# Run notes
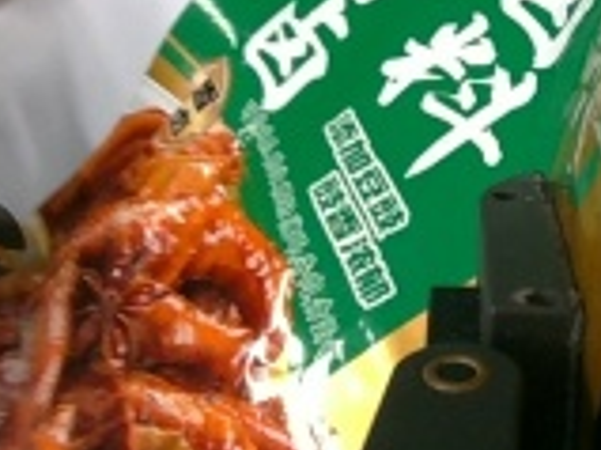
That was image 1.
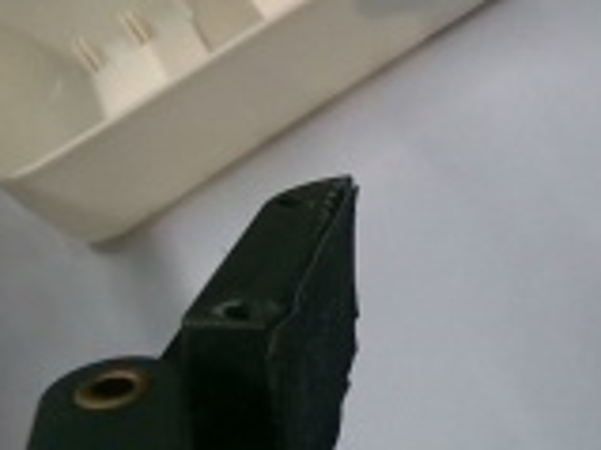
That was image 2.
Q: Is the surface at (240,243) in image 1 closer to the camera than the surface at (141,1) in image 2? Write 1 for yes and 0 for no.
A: 1
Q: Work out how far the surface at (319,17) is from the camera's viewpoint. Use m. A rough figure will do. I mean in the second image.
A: 0.29
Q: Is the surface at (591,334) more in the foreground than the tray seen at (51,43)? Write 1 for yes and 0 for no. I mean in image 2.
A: 1
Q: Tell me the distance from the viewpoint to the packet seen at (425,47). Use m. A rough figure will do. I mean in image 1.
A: 0.15
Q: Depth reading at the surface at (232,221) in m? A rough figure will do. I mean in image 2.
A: 0.31
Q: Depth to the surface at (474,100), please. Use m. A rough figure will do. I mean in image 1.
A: 0.14
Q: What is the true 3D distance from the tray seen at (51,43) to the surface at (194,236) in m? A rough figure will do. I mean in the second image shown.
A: 0.15
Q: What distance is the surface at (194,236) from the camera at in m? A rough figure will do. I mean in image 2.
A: 0.32
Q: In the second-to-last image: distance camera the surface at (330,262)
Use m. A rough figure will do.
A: 0.15
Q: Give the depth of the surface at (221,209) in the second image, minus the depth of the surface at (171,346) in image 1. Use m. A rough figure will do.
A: 0.16
